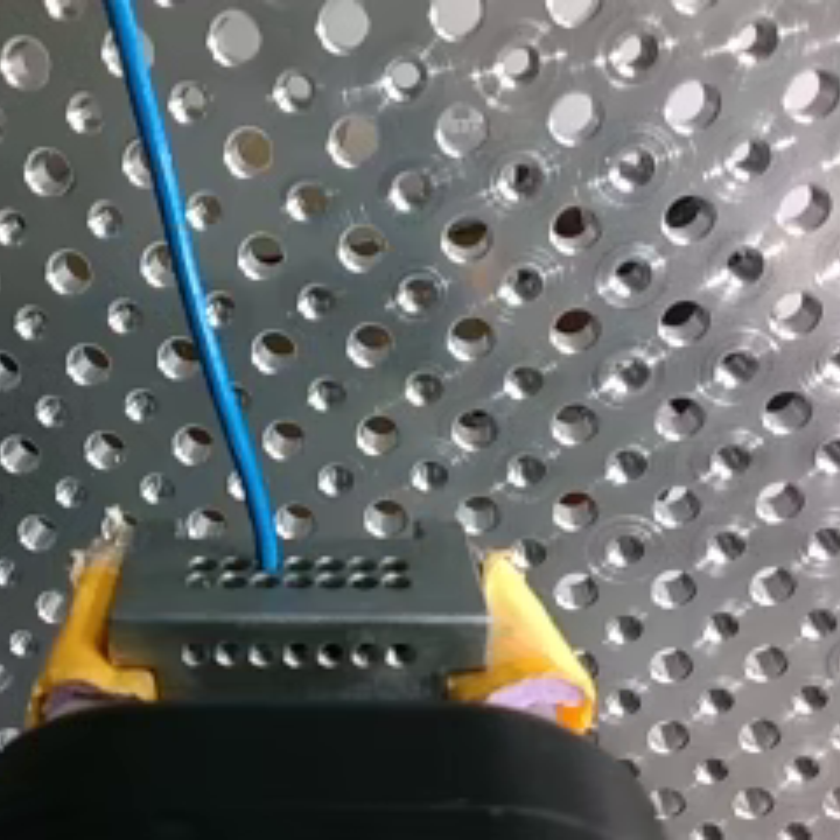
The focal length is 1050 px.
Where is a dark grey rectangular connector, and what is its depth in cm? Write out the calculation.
Location: (351, 628)
Opposite edges: (113, 612), (484, 612)
Apparent size = 484 − 113 = 371 px
Actual size ≈ 4.0 cm
Depth = focal length × actual size / apparent size = 1050 × 4.0 / 371 = 11.3 cm
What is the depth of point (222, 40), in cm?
19.3
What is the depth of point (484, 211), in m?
0.20
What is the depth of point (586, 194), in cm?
19.7
